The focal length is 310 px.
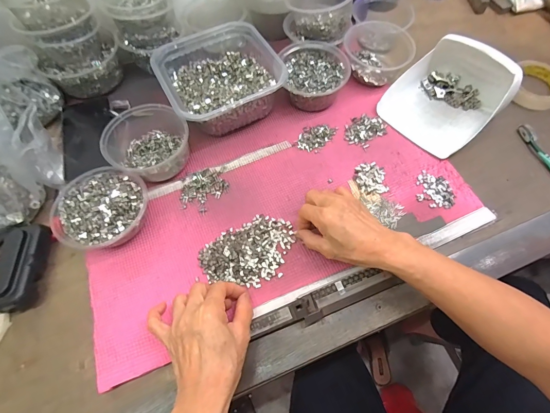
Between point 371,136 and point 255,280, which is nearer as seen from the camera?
point 255,280

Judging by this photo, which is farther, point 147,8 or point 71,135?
point 71,135

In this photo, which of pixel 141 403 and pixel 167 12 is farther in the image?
pixel 167 12

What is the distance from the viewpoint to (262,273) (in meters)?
0.398

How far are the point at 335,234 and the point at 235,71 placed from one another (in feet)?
1.172

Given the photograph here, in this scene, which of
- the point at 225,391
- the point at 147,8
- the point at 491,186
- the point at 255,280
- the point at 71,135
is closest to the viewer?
the point at 225,391

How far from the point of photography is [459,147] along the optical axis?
451mm

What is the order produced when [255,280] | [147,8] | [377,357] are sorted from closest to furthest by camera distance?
[255,280] → [147,8] → [377,357]

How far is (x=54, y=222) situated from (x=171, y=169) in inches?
5.92

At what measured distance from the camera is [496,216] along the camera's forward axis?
0.416 meters

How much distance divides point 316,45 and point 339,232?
34.3 centimetres

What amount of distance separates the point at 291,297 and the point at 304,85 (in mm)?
320

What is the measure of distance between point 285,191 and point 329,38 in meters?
0.277

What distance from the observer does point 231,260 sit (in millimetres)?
402

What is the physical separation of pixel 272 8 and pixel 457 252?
1.681 ft

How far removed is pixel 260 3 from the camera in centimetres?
56.3

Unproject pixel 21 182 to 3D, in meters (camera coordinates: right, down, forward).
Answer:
(-0.350, -0.034, 0.473)

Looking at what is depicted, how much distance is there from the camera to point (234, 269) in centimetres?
39.9

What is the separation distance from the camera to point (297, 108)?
521 millimetres

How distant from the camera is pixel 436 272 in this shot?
0.309m

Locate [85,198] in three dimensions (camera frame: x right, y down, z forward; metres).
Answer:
(-0.240, -0.010, 0.426)

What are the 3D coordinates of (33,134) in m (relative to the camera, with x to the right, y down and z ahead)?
(-0.314, -0.095, 0.443)

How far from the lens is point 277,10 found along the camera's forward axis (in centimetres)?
56.1
